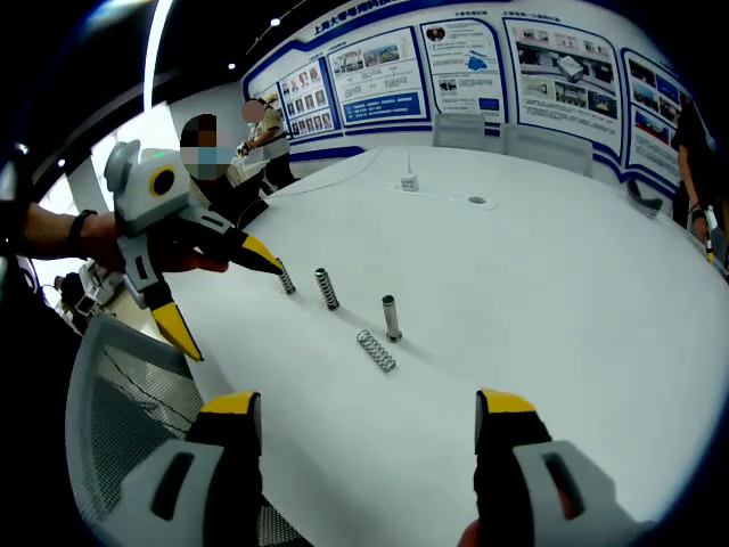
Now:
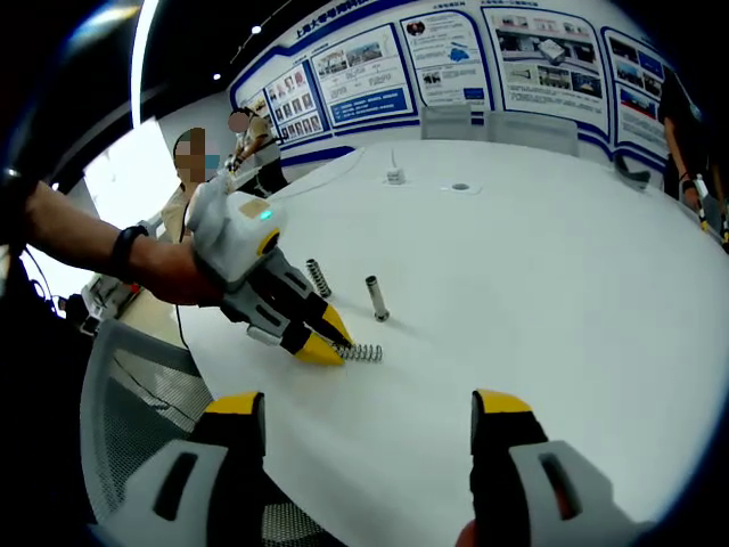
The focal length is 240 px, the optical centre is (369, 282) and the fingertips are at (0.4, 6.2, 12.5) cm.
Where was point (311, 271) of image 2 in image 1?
[320, 282]
